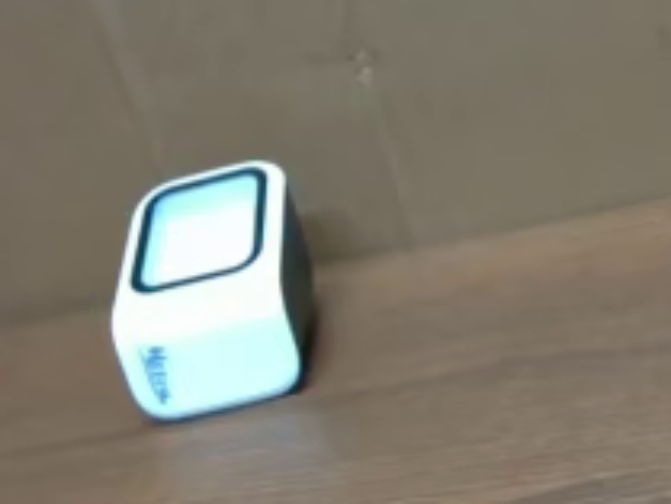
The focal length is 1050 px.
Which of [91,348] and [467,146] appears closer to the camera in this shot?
[467,146]

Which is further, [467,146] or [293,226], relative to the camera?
[467,146]

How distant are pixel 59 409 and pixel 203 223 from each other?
0.138 m

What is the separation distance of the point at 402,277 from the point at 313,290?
0.059 metres

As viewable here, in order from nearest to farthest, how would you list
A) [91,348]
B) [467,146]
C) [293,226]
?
[293,226] → [467,146] → [91,348]

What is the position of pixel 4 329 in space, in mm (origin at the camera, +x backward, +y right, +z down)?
(-759, -223, 53)

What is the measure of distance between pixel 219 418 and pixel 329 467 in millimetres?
92

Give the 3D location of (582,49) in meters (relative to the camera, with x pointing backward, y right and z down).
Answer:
(-0.585, 0.143, -0.116)

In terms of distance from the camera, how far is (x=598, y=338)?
49.1 centimetres

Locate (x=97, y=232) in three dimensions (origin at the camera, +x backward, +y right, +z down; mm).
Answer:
(-722, -153, -13)

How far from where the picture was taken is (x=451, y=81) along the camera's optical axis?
614 millimetres

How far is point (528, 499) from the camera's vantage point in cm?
40.2

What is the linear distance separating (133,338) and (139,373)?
19mm

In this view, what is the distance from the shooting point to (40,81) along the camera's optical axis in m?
0.683

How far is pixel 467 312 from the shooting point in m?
0.558

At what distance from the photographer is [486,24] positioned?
1.947ft

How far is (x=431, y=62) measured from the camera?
612 millimetres

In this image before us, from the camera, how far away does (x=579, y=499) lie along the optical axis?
0.391m

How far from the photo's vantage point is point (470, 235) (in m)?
0.653

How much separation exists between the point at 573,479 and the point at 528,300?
0.163m

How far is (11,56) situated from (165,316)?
9.55 inches

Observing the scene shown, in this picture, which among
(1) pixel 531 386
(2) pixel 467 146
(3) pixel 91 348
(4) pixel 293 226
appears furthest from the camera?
(3) pixel 91 348

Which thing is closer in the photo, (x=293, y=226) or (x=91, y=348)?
(x=293, y=226)
